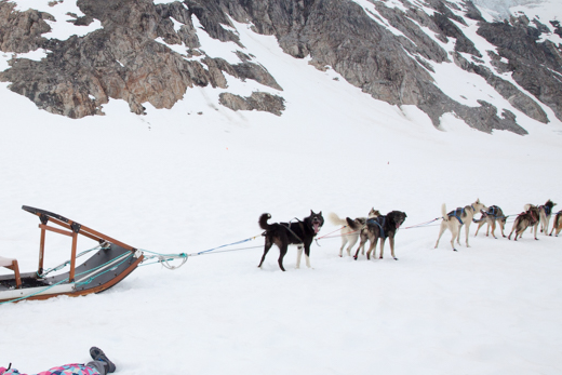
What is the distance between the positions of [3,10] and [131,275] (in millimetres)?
39052

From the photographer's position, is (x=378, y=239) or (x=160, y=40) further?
(x=160, y=40)

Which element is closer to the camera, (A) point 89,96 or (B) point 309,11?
(A) point 89,96

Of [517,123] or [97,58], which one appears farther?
[517,123]

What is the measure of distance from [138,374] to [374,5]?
211 ft

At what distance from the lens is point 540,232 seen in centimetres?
1232

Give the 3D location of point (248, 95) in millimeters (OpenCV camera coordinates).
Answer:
(-3112, -8452, 36822)

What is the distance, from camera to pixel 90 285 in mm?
5257

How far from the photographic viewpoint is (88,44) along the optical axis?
34.0 metres

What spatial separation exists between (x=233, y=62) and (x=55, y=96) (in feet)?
57.3

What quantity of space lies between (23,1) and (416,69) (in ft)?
141

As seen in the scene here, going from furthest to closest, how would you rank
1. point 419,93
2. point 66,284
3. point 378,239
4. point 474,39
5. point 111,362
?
point 474,39 → point 419,93 → point 378,239 → point 66,284 → point 111,362

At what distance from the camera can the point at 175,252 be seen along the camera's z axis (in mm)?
7923

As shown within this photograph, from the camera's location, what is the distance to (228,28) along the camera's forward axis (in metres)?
45.9

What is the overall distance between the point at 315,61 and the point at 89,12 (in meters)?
25.7

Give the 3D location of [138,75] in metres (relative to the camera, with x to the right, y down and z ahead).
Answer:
(-12.43, -9.81, 34.00)

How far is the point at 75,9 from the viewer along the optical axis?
121 ft

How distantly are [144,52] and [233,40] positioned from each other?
11.8 meters

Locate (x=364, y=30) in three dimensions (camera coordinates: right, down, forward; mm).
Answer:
(10439, -19839, 52267)

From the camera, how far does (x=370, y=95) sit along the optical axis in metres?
46.4

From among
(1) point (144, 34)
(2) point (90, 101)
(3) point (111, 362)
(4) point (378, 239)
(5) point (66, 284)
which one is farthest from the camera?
(1) point (144, 34)

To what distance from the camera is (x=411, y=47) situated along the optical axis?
54.5m

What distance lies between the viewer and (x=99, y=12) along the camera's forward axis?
1461 inches
